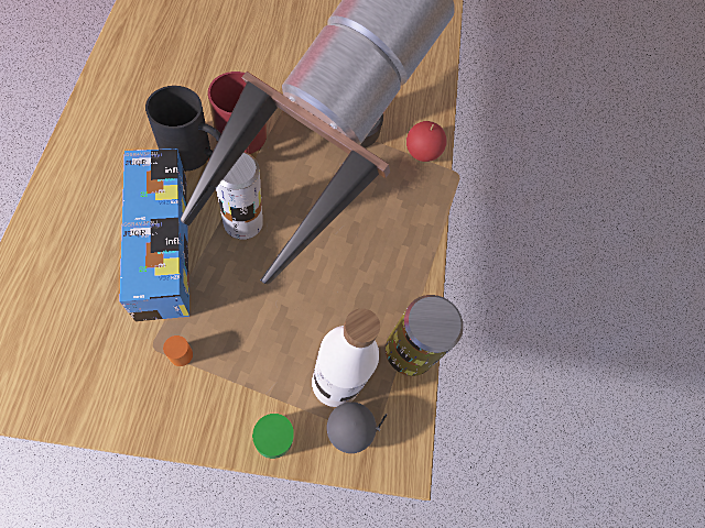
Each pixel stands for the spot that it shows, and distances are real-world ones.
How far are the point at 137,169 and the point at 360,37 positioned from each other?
1.408 ft

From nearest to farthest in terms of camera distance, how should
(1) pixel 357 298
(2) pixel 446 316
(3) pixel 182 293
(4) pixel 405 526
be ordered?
(2) pixel 446 316
(3) pixel 182 293
(1) pixel 357 298
(4) pixel 405 526

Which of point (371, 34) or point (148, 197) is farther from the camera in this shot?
point (148, 197)

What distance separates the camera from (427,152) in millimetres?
766

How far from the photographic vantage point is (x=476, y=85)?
205.8 centimetres

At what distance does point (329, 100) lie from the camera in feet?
1.066

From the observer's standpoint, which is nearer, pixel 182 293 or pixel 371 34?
pixel 371 34

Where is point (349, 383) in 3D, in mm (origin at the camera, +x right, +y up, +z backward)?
(-3, -117, -513)

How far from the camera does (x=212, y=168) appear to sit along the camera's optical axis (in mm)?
356

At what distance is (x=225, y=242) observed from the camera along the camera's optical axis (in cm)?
70.9

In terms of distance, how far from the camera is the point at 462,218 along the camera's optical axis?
1794mm

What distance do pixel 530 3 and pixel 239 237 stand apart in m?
2.150

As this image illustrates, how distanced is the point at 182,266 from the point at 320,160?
269mm

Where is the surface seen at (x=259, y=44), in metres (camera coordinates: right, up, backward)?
(-0.153, 0.361, -0.864)

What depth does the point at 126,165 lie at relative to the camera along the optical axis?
0.656m

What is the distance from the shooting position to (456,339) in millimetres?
563

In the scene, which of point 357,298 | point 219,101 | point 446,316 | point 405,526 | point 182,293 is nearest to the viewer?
point 446,316

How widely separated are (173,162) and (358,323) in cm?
37.0

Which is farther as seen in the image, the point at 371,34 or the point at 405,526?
the point at 405,526

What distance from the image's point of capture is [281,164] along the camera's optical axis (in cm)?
77.2

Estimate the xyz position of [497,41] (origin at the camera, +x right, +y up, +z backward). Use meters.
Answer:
(0.599, 0.923, -2.175)

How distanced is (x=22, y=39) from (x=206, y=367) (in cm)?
184.5

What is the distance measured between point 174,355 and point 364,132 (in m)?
0.382
